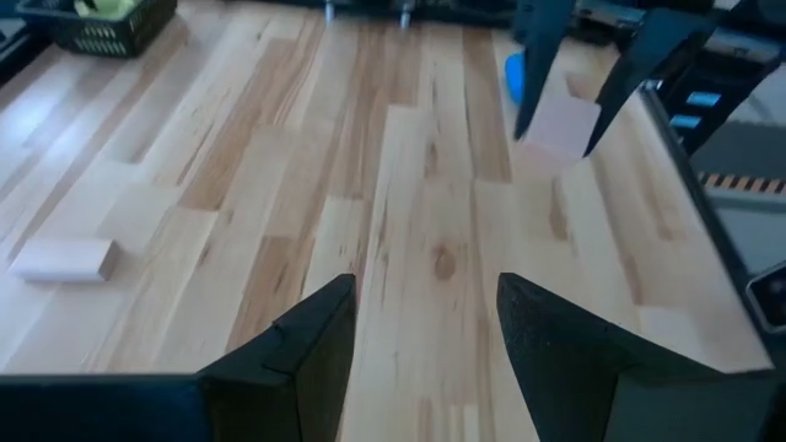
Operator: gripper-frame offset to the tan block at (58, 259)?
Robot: left: 26.1 cm, down: 6.8 cm, forward: 16.8 cm
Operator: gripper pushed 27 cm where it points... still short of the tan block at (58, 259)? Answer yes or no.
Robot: no
